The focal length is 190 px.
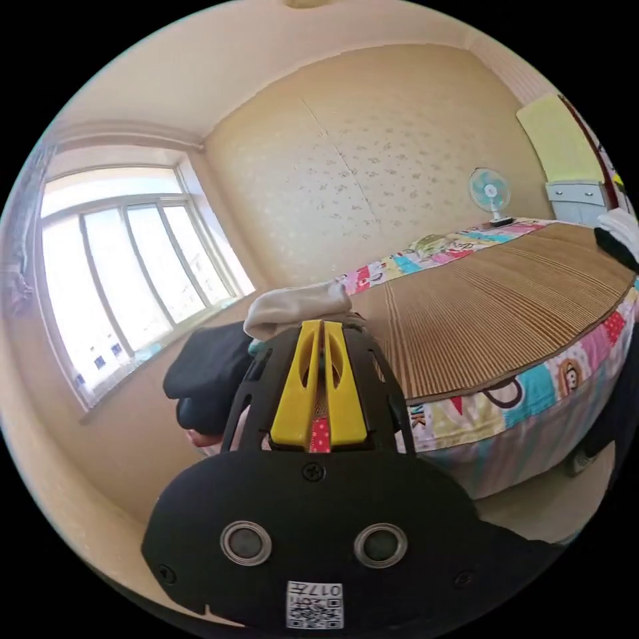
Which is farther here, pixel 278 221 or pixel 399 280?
pixel 278 221

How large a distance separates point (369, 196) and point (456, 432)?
76.52 inches

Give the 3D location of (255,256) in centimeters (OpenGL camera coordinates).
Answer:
(-81.3, 84.9, -215.0)

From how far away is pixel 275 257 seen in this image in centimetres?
208.4

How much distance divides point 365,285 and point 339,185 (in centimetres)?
115.8

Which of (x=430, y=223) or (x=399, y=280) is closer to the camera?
(x=399, y=280)

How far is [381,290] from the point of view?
99.6 cm

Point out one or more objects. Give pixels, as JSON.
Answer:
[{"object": "small teal fan", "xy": [490, 194]}, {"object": "brown woven mat", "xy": [492, 300]}, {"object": "bed", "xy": [532, 393]}]

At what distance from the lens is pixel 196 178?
157.9 cm

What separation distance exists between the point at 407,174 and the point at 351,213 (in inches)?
27.69

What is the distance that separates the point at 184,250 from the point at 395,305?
221.9cm

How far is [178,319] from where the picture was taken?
1496mm

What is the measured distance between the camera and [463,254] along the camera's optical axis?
899 mm

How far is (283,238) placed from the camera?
1961mm

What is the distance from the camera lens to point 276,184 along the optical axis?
168.0 centimetres

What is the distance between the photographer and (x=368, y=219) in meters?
1.645

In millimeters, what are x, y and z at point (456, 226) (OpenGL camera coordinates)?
(1339, 972, -1410)

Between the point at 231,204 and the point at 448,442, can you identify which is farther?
the point at 231,204
